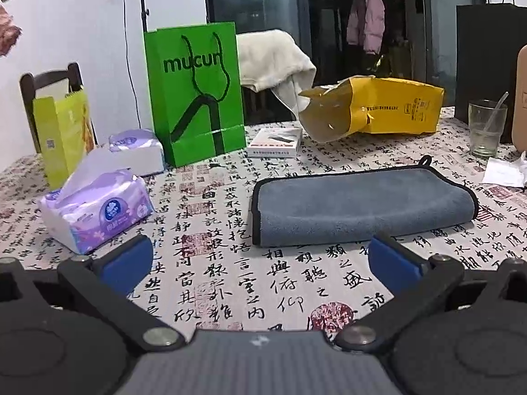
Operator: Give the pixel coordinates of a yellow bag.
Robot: column 372, row 113
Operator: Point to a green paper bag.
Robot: column 193, row 93
